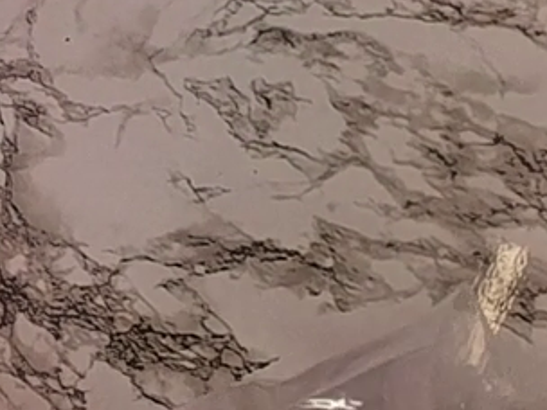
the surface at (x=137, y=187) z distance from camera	0.339 meters
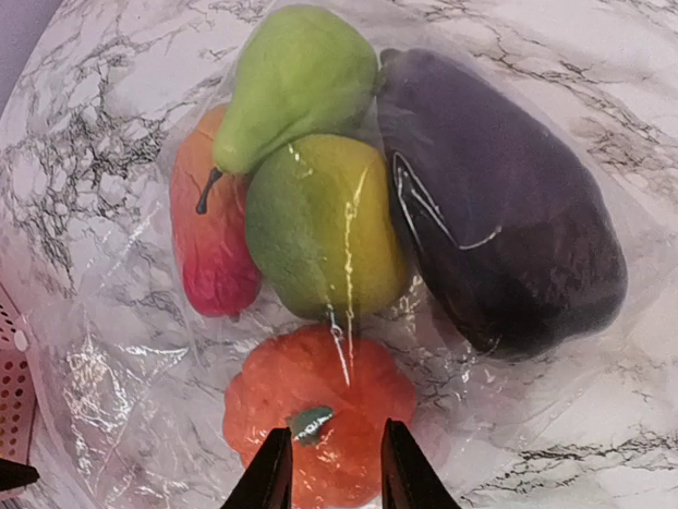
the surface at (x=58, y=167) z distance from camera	0.283 meters
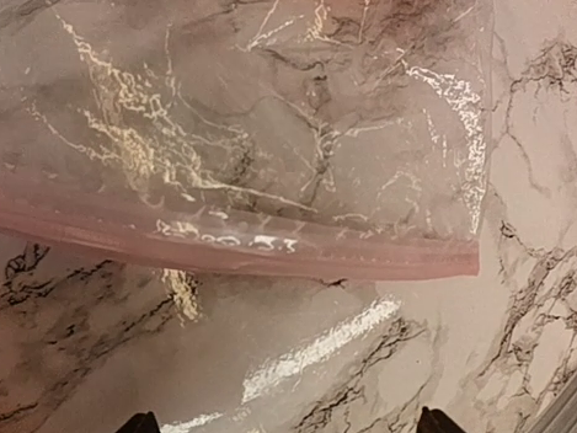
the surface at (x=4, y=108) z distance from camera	0.122 meters
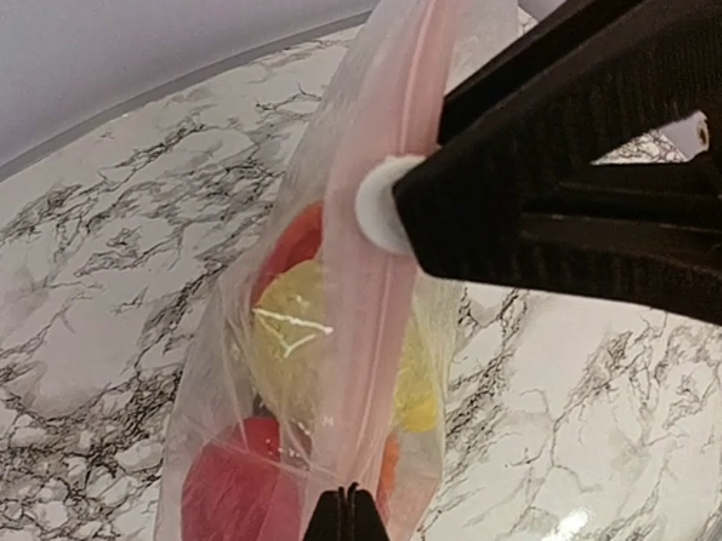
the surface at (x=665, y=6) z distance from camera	0.040 meters
